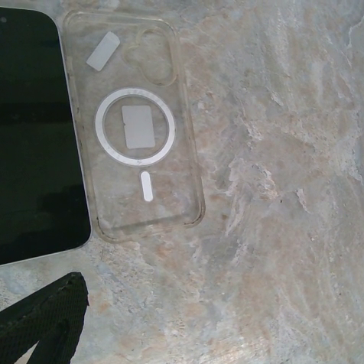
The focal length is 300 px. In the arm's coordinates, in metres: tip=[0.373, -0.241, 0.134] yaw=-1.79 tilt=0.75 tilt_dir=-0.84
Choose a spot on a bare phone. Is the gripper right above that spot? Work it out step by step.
Bare phone: pixel (24, 138)
Where the gripper would land: (141, 250)
Gap right in the image ≈ -0.072 m
Gap up in the image ≈ 0.069 m
Image right, in the arm's axes = (cos(yaw), sin(yaw)) = (cos(-1.79), sin(-1.79)) = (-0.217, -0.976)
Image up, in the arm's axes = (-sin(yaw), cos(yaw)) = (0.976, -0.217)
Move = gap right × image right + gap up × image up = -0.072 × (-0.217, -0.976) + 0.069 × (0.976, -0.217) = (0.083, 0.055) m
New position = tip + move = (0.373, -0.241) + (0.083, 0.055) = (0.456, -0.186) m
Length of the move = √(0.083² + 0.055²) = 0.100 m
Lined up (within 0.02 m)? 0.100 ≥ 0.02, so no
